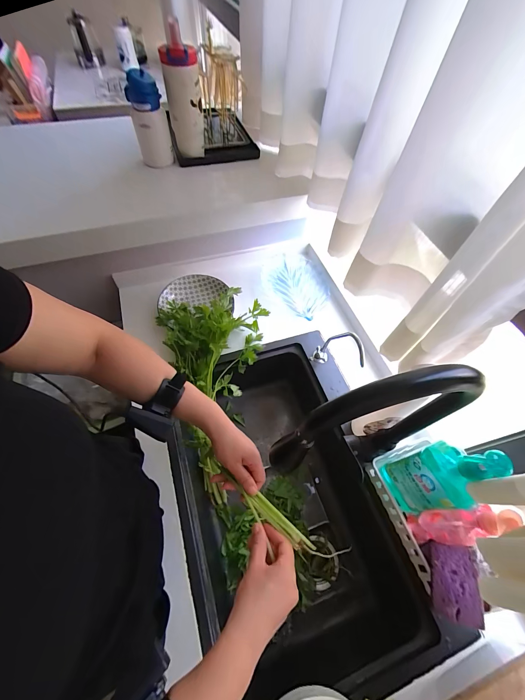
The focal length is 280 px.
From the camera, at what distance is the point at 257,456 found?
465mm

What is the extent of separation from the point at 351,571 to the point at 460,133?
2.853 ft

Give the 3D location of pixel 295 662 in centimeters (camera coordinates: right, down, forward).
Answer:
(6.8, 64.2, 57.8)

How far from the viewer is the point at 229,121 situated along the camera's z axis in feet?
2.824

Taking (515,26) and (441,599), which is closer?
(515,26)

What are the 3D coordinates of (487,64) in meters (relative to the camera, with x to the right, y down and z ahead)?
(0.230, -0.292, 0.287)

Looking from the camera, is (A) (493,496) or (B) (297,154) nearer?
(A) (493,496)

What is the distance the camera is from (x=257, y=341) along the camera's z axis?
751mm

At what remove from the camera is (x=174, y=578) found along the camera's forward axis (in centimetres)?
48.8

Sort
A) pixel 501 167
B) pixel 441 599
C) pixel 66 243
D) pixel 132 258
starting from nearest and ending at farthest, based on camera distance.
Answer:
pixel 501 167 < pixel 441 599 < pixel 66 243 < pixel 132 258

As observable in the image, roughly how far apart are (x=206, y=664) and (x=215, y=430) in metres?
0.255

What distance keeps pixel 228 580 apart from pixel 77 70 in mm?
2088

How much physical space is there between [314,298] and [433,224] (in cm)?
43.1

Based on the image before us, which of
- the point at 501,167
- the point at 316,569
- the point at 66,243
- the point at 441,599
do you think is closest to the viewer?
the point at 501,167

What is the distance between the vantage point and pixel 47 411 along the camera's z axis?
365mm

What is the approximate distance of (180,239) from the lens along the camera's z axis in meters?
0.744

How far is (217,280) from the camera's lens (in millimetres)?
804

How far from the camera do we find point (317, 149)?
69.8cm

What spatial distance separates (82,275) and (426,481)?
0.930 meters

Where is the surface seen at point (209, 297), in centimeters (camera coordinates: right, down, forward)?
(-15.4, -15.2, 82.1)

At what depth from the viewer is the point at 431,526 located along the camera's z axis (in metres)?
0.525

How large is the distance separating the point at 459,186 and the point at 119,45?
1.578 m

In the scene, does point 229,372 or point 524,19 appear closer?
point 524,19
